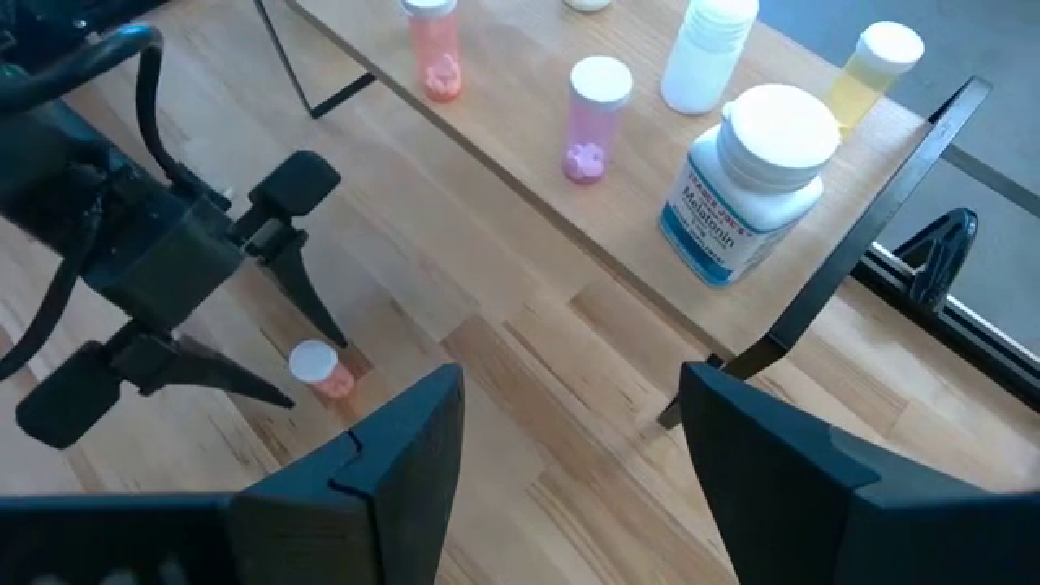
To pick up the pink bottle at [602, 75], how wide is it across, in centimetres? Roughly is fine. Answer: 2 centimetres
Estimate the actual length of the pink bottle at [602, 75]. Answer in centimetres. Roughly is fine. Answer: 6 centimetres
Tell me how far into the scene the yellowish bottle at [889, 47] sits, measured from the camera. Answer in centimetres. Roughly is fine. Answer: 23 centimetres
